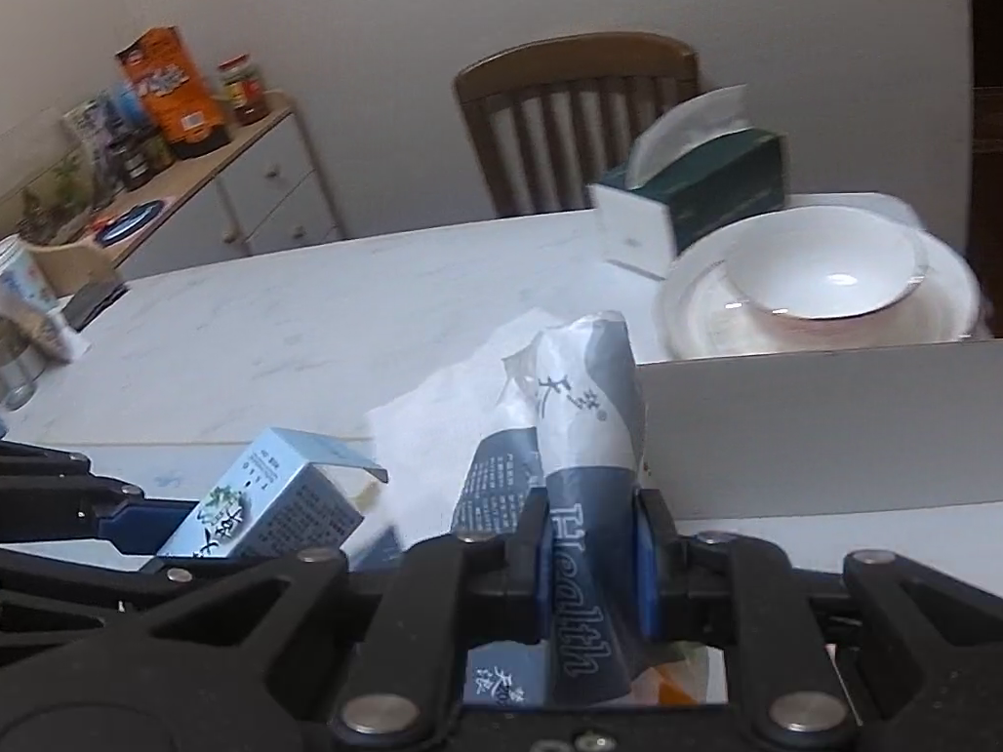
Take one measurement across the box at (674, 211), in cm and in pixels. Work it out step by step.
True size: about 16.5 cm
Endpoints: (599, 234), (784, 178)
Size in the image = sqrt((784 - 599)^2 + (234 - 178)^2) = 193 px
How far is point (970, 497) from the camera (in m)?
0.338
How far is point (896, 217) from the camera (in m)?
0.584
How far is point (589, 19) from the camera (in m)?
1.195
